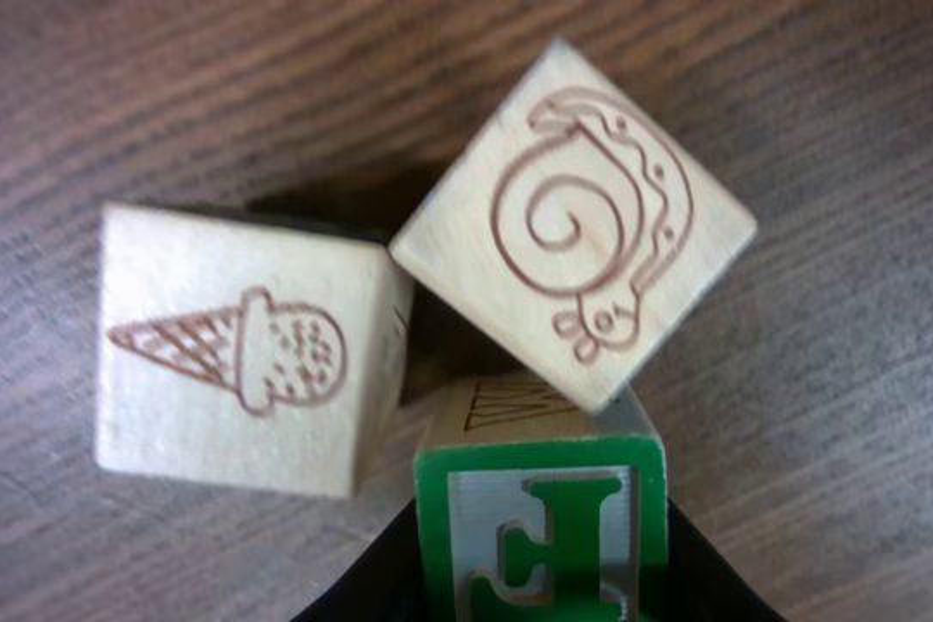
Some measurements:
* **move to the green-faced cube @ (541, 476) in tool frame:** left: 0.0cm / up: 2.6cm / back: 2.0cm
